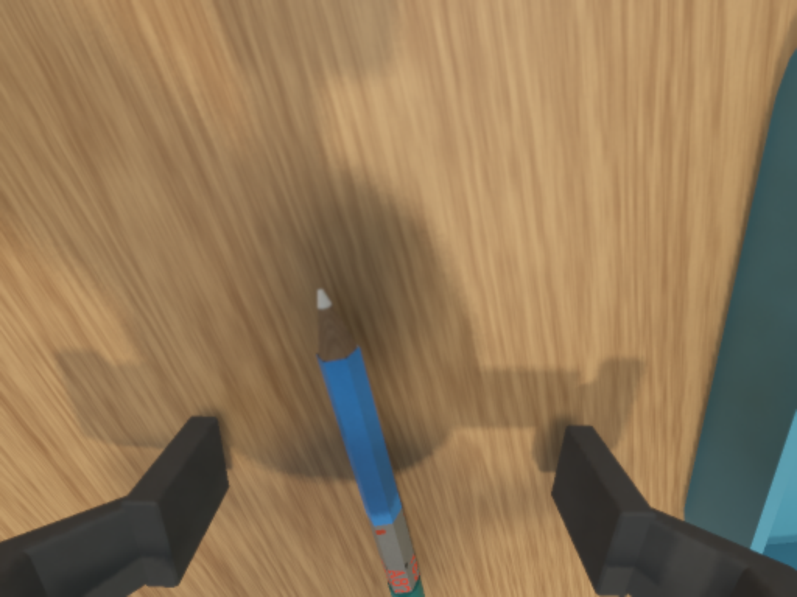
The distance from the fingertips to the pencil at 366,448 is 1.0 centimetres.
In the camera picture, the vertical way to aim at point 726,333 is up.
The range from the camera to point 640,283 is 9.0 centimetres.
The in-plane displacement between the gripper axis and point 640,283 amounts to 6.0 centimetres right and 4.8 centimetres up.
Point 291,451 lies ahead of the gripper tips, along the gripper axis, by 0.5 centimetres.
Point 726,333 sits 9.4 centimetres from the camera.
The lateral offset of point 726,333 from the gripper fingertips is 8.4 centimetres right.
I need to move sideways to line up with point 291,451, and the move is 2.9 centimetres left.
